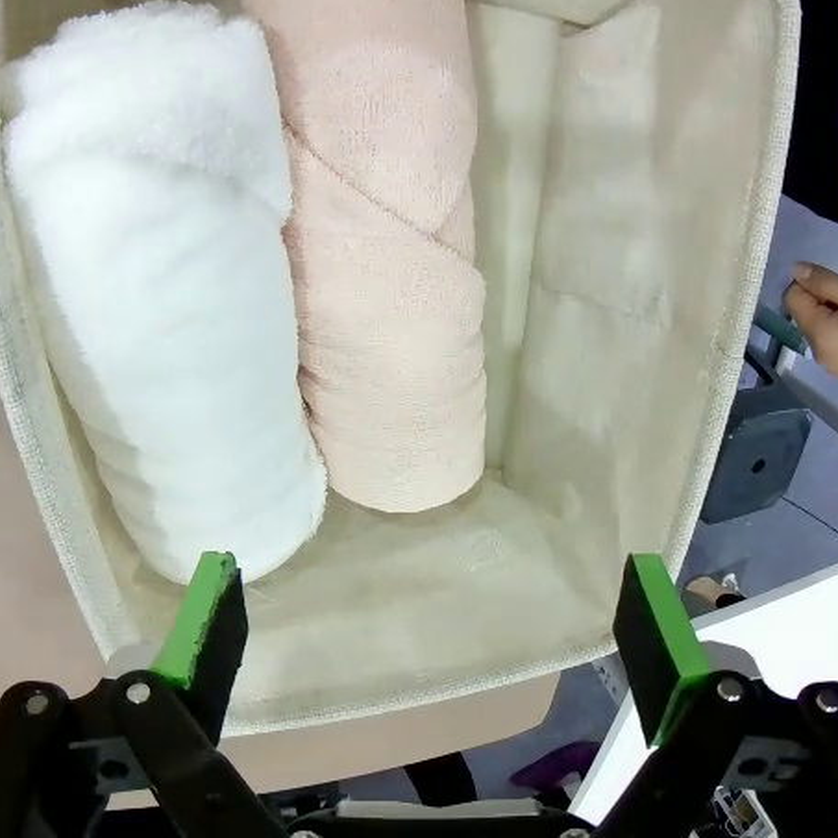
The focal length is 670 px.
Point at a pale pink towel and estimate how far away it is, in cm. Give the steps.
Position in the image: (378, 265)
Opposite edges: (287, 241), (472, 213)
Span in the image = sqrt((472 - 287)**2 + (241 - 213)**2) = 187 px
True span ~ 6.2 cm
Depth = focal length * true span / span in the image = 670 * 6.2 / 187 = 22.2 cm
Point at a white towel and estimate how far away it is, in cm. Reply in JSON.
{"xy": [167, 357], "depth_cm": 18.1}
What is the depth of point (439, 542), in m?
0.315
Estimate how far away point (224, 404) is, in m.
0.205
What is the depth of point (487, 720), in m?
0.523
